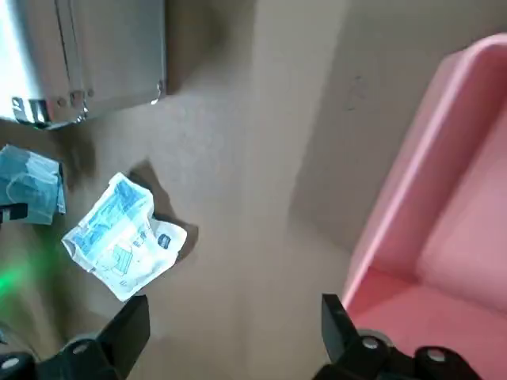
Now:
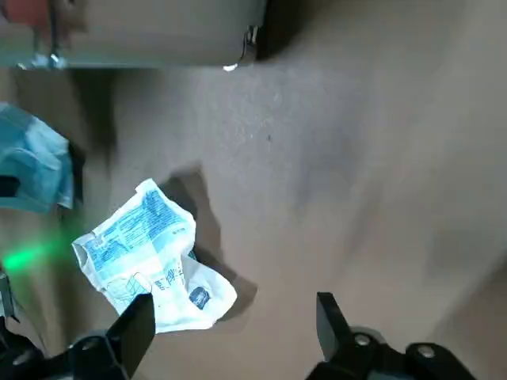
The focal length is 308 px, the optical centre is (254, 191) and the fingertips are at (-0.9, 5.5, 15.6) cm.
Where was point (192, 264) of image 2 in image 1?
[155, 222]
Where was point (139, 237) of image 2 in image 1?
[116, 215]
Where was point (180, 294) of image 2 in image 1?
[151, 244]
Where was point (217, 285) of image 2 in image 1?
[173, 230]
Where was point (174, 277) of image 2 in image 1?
[145, 234]
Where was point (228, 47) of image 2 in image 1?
[151, 93]
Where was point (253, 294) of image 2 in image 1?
[197, 231]
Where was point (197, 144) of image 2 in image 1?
[143, 146]
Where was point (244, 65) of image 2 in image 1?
[162, 98]
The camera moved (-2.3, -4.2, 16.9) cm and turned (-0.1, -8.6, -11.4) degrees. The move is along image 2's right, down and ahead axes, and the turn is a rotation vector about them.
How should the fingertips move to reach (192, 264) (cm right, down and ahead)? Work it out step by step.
Match in image 1: (155, 222)
Lens distortion: small
With the camera's turn undone = (155, 222) rotated by (0.1, 8.6, 11.4) degrees = (200, 205)
Parallax in y = 205 - 264 = -59 px
Pixels from centre = 205 - 191 = 14 px
Depth = (focal length * move down - pixels from centre * move ahead) / parallax = (308 * (-4.2) - 14 * 16.9) / (-59) = (-1293.6 - 236.6) / (-59) = -1530.2 / (-59) = 25.9 cm
Right of the camera = (x - centre x) * depth / focal length = (192 - 254) * 25.9 / 308 = -5.2 cm
Down from the camera = (y - centre y) * depth / focal length = (264 - 191) * 25.9 / 308 = 6.1 cm
Offset = (right, down, depth) - fingertips = (-5.2, 6.1, 25.9) - (-0.9, 5.5, 15.6) = (-4.3, 0.6, 10.3) cm
Between the fingers? no
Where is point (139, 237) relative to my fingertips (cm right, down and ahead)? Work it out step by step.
Match in image 1: (116, 215)
Lens distortion: small
With the camera's turn undone = (116, 215) rotated by (0.1, 8.6, 11.4) degrees = (166, 191)
Parallax in y = 191 - 237 = -46 px
Pixels from centre = 191 - 191 = 0 px
Depth = (focal length * move down - pixels from centre * move ahead) / parallax = (308 * (-4.2) - 0 * 16.9) / (-46) = (-1293.6 - 0) / (-46) = -1293.6 / (-46) = 28.1 cm
Right of the camera: about -10.6 cm
Down from the camera: about 4.3 cm
Offset = (right, down, depth) - fingertips = (-10.6, 4.3, 28.1) - (-0.9, 5.5, 15.6) = (-9.7, -1.2, 12.5) cm
Between the fingers? no
